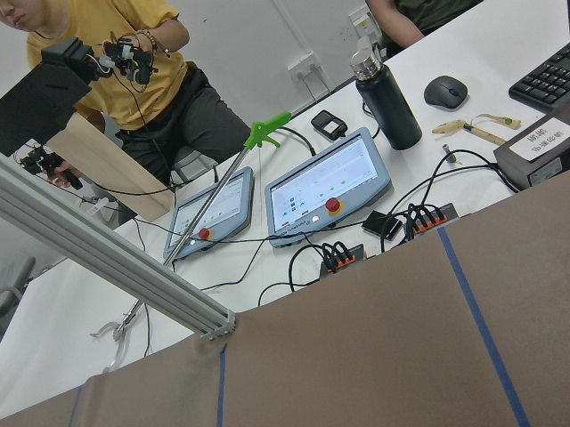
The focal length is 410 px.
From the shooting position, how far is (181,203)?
1269 mm

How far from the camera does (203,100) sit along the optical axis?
1.553 m

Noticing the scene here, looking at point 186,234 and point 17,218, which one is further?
point 186,234

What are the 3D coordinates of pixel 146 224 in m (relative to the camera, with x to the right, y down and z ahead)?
(-0.467, 0.042, 1.379)

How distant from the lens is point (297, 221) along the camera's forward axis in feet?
2.975

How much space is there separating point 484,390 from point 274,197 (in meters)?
0.660

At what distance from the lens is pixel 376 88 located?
78.3 centimetres

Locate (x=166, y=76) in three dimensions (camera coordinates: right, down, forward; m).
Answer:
(-0.442, -0.503, 1.529)

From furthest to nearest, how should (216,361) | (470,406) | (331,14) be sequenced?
1. (331,14)
2. (216,361)
3. (470,406)

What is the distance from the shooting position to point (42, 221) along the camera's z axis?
505mm

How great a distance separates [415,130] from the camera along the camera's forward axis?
0.861m

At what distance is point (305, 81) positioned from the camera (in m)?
2.446

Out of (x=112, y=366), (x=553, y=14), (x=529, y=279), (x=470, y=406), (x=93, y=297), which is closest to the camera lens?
(x=470, y=406)

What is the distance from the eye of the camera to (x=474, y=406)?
0.438 m

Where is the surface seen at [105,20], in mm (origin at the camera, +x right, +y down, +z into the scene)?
(-611, -651, 1391)

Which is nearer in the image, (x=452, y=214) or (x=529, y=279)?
(x=529, y=279)

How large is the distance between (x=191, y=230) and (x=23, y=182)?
0.628 meters

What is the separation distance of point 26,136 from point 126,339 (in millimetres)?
625

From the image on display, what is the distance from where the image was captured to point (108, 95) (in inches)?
59.45

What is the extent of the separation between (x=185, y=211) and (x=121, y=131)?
0.636 m

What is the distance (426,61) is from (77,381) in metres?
1.219

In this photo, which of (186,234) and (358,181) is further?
(186,234)

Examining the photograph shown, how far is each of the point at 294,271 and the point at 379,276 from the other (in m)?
0.284
